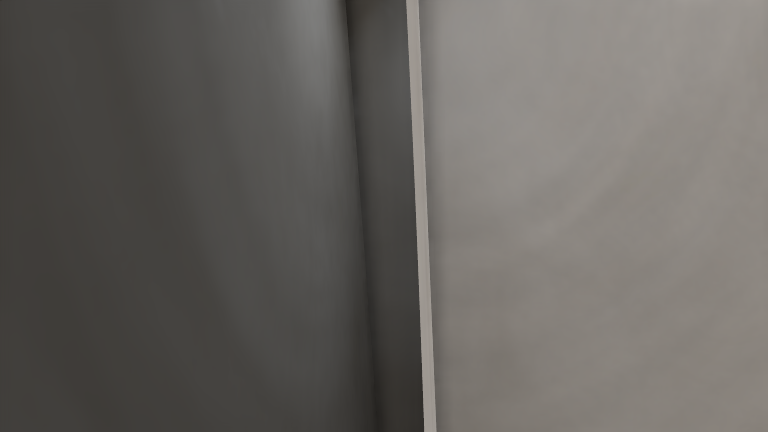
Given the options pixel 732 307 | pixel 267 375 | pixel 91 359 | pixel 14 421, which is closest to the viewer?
pixel 14 421

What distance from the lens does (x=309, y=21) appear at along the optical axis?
2.601ft

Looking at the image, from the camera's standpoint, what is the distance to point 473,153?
1.266 metres

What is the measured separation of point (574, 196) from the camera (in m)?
1.280

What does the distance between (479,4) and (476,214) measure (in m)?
0.447

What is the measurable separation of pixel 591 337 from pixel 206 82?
1.213 metres

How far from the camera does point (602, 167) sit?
1.258 m

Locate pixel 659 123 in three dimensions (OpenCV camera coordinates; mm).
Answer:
(584, -196, 1224)

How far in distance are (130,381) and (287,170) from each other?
0.369m

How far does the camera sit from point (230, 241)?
0.440 m

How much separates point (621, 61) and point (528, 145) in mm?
250

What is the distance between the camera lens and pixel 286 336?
59.6 cm

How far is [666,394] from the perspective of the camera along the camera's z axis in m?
1.406

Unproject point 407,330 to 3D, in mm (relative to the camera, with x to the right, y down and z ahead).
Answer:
(57, 277, 1399)

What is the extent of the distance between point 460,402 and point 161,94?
1.278 m

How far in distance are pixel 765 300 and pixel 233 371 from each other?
4.363ft

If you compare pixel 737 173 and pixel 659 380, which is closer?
pixel 737 173

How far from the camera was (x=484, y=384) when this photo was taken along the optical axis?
1.429m

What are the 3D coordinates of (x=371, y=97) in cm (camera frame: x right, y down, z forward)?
(-2.7, -25.5, 124.4)

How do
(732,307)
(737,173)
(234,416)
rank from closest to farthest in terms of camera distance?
1. (234,416)
2. (737,173)
3. (732,307)

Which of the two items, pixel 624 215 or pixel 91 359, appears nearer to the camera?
pixel 91 359

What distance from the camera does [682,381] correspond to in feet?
4.573
